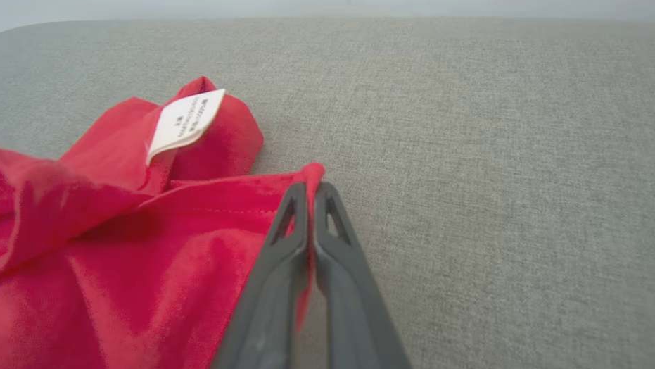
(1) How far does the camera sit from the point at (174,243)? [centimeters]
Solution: 13.6 cm
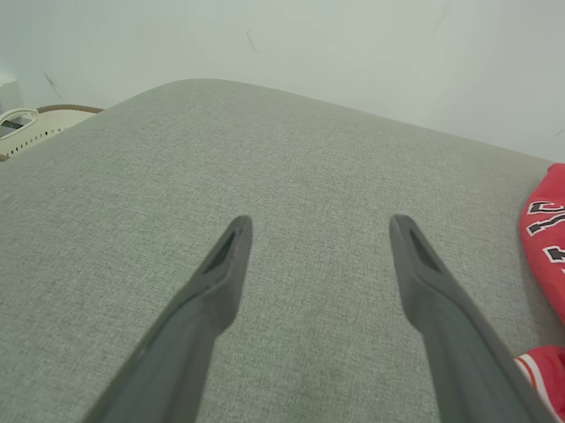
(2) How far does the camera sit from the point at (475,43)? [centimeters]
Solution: 50.9 cm
